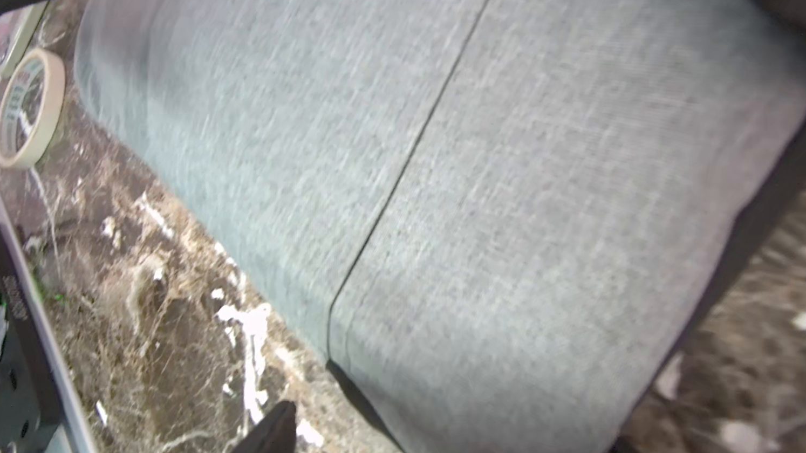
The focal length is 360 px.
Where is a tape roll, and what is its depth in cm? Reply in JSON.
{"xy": [28, 108], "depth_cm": 30.0}
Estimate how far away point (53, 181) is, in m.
0.27
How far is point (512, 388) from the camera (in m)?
0.08
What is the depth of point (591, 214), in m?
0.08
